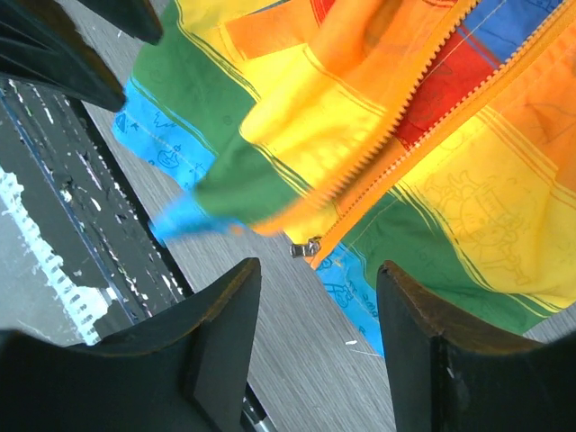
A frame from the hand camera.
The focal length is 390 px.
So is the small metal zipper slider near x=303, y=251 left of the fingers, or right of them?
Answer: Left, I think.
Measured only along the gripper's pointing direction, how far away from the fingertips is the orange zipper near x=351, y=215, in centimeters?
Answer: Around 6.8 centimeters to go.
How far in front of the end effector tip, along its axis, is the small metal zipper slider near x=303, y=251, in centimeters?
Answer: 7.1 centimeters forward.
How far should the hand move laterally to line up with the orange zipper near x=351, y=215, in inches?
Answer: Should be 0.8 inches right.
